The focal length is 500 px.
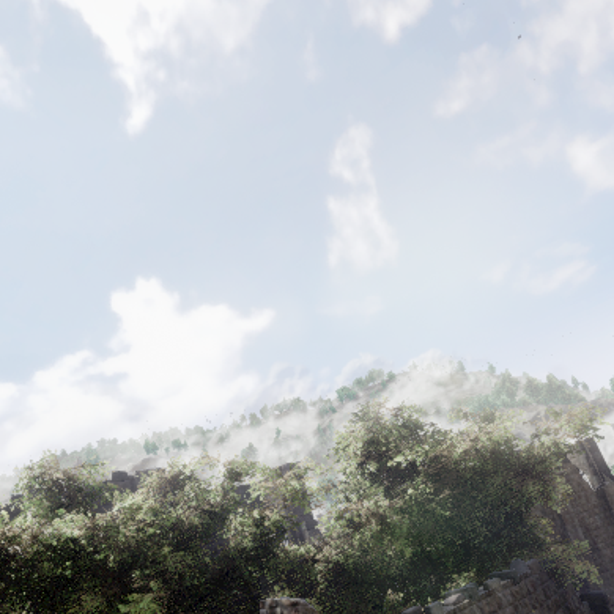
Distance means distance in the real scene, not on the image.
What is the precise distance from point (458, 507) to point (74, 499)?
491 inches

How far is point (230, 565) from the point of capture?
528 inches

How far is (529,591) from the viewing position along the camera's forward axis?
1521cm

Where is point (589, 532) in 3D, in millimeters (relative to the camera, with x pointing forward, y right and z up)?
(38785, 22141, -17771)

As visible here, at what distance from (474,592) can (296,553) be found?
5.78m

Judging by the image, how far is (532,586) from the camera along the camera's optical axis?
15.4 metres

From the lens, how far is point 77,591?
1011cm

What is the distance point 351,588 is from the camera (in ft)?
61.8

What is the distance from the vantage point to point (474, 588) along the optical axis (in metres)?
13.6

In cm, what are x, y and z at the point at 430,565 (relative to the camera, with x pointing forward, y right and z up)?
(1806, 450, -944)

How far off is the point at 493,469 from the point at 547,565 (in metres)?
3.23

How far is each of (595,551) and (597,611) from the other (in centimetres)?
2489

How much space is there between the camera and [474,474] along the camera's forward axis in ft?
53.8

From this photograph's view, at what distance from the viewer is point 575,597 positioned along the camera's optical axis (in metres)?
16.9

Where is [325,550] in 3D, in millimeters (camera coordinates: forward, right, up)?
(18272, 687, -8934)

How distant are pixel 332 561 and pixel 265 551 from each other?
4.20 meters

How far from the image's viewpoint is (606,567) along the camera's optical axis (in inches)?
1488
